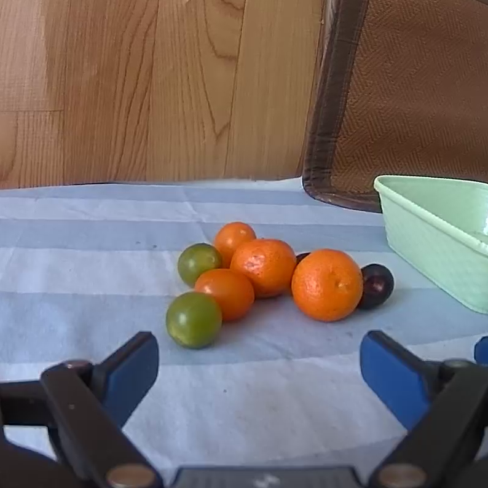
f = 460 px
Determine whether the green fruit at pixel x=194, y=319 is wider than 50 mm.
nope

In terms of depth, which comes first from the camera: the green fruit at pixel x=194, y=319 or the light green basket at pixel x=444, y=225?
the green fruit

